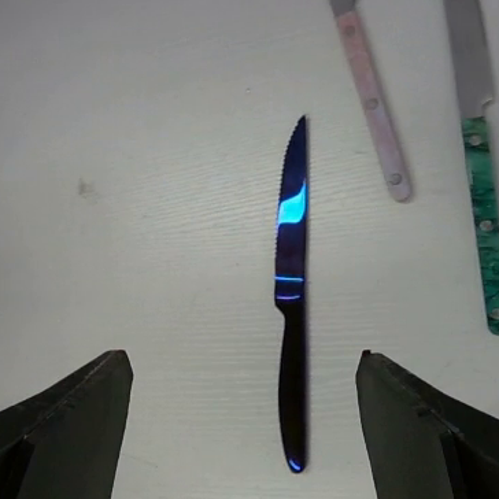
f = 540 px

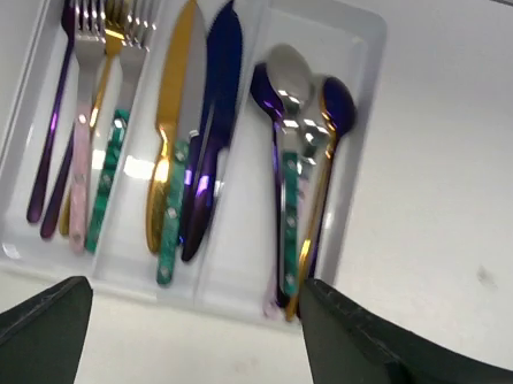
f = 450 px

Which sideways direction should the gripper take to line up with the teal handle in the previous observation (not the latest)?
Right
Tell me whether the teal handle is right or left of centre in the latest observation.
Left
